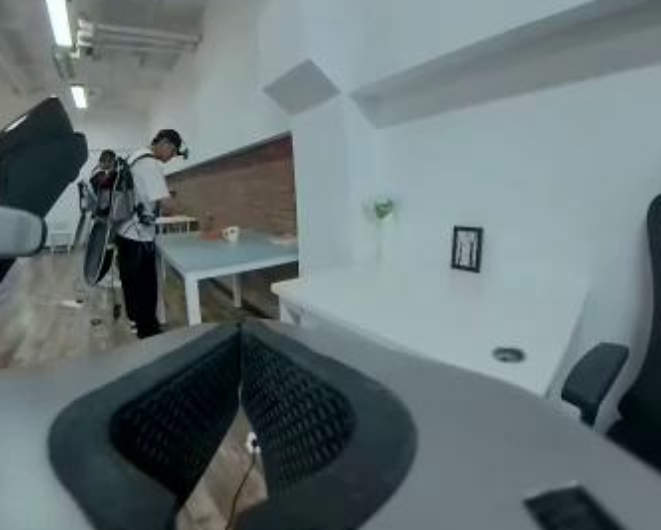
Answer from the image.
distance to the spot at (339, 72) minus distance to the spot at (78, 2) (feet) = -1.2
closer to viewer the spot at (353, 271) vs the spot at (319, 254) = spot at (353, 271)
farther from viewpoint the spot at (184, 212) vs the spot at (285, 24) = spot at (184, 212)
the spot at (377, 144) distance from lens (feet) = 4.2
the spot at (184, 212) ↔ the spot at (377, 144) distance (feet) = 10.8
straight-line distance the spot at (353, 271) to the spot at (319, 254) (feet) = 1.0
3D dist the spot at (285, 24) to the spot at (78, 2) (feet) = 8.5
